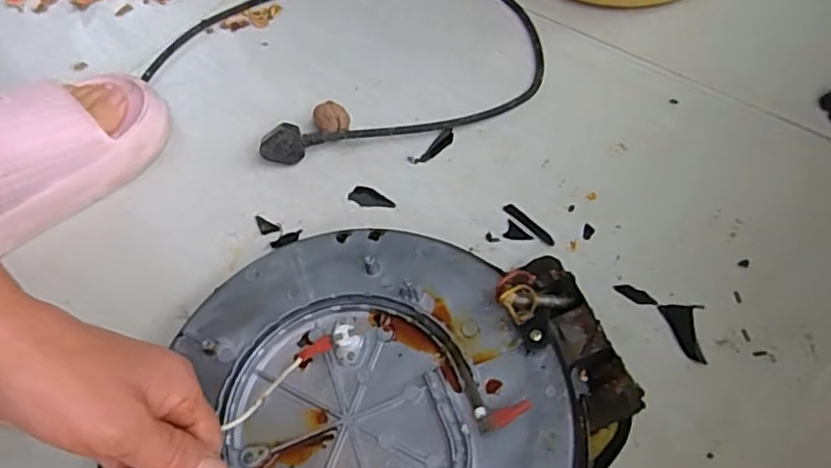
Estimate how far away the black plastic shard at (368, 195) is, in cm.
50.7
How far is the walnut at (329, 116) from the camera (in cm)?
54.0
